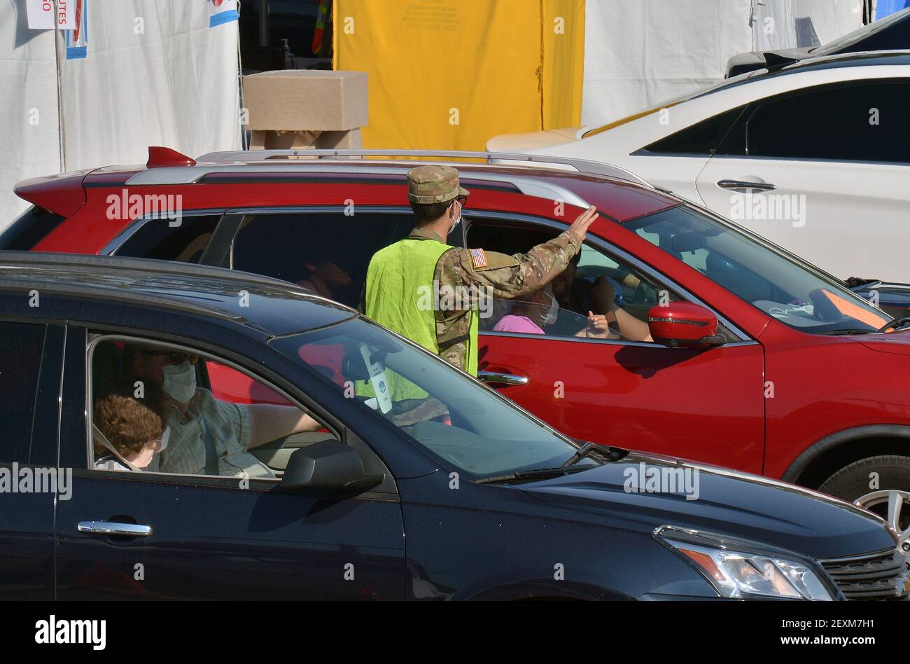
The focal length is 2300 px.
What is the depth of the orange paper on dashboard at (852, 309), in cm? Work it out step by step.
Opposite edges: (821, 290), (891, 320)
True size ≈ 35.0 cm
Size in the image = √((891 − 821)² + (320 − 290)²) = 76 px
Depth = focal length × true size ÷ size in the image = 2300 × 35.0 ÷ 76 = 1059.2 cm
